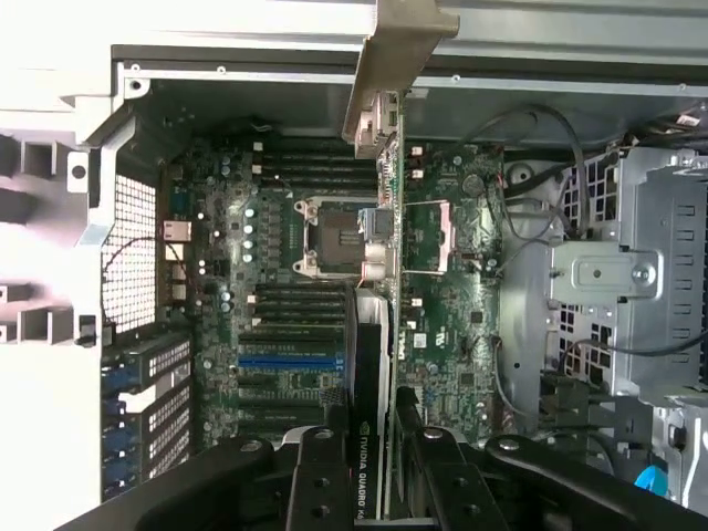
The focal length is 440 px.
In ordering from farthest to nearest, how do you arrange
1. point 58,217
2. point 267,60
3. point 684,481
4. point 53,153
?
1. point 58,217
2. point 53,153
3. point 684,481
4. point 267,60

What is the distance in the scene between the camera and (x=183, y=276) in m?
0.387

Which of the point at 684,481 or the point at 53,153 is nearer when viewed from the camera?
the point at 684,481

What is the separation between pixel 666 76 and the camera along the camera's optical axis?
0.263 metres

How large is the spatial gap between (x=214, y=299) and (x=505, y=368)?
28.6cm

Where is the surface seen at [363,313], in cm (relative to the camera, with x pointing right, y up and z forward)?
(0.3, -1.4, 13.9)

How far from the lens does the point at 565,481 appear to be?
0.087 meters

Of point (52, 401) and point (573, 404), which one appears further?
point (52, 401)

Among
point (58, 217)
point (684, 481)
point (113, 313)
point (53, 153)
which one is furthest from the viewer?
point (58, 217)

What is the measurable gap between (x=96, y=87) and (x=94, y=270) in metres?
0.106

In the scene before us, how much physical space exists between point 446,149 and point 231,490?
0.369 metres

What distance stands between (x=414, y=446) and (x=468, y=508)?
29mm

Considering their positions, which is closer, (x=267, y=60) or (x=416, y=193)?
(x=267, y=60)

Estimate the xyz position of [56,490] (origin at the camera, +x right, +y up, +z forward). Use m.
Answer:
(-0.288, -0.214, 0.419)

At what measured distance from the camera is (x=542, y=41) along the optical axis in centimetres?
26.6

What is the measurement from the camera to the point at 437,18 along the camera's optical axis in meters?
0.106

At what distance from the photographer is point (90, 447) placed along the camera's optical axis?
0.842 ft

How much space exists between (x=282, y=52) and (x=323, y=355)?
25.7 centimetres

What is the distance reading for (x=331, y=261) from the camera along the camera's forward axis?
403mm

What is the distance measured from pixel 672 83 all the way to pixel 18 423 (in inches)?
23.79

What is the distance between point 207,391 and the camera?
40.5 cm

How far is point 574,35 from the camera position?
10.58 inches

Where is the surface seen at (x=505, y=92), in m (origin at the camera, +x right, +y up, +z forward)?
(0.094, 0.110, 0.266)
